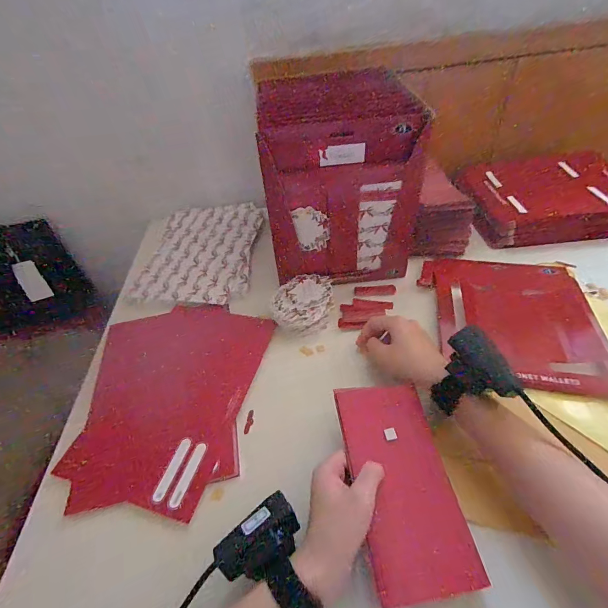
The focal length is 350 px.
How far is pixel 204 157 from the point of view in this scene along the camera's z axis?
71.5 centimetres

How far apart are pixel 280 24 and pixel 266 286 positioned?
1.464ft

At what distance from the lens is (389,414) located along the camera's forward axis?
0.355 meters

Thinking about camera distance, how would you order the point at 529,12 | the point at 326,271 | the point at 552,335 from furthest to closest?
the point at 529,12 → the point at 326,271 → the point at 552,335

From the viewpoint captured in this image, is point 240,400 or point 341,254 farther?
point 341,254

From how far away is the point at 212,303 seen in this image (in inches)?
20.89

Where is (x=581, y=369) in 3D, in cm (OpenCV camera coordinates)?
(31.4, 7.4, 39.5)

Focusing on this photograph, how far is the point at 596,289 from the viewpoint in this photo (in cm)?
50.8

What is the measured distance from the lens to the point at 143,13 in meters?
0.556

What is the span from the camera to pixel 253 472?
375mm

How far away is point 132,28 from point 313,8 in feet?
0.978

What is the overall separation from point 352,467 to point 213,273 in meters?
0.377

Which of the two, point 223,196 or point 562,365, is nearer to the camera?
point 562,365

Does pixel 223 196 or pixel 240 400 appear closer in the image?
pixel 240 400

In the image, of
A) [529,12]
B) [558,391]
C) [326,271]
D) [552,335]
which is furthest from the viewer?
[529,12]

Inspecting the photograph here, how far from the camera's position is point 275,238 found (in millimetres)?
488

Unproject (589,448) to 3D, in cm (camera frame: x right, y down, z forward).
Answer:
(28.6, 14.5, 34.9)

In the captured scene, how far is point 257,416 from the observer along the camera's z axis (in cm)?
41.2

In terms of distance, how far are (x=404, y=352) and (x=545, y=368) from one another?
0.550ft

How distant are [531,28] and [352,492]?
2.612ft

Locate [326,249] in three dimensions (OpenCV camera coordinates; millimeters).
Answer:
(32, -78, 503)

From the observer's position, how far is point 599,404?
0.373 m

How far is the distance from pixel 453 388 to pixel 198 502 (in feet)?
0.915
